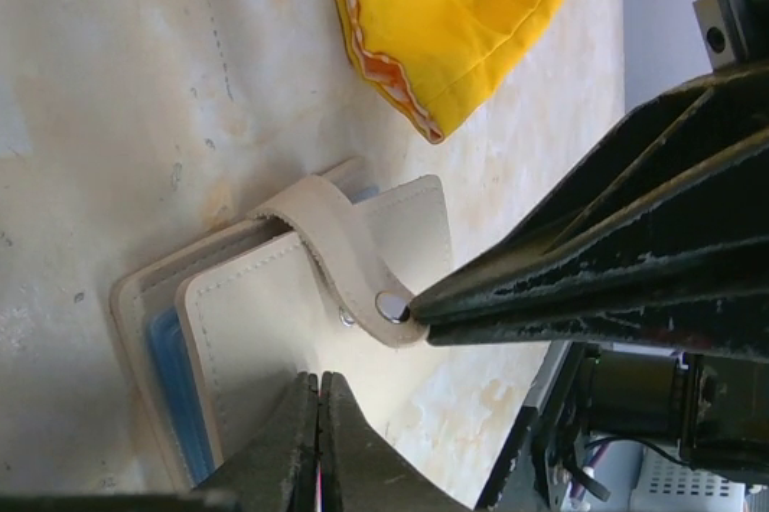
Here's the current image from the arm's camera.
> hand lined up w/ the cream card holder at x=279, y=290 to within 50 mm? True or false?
true
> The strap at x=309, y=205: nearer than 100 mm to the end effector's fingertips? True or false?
true
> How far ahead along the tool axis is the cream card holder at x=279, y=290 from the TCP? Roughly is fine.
around 11 mm
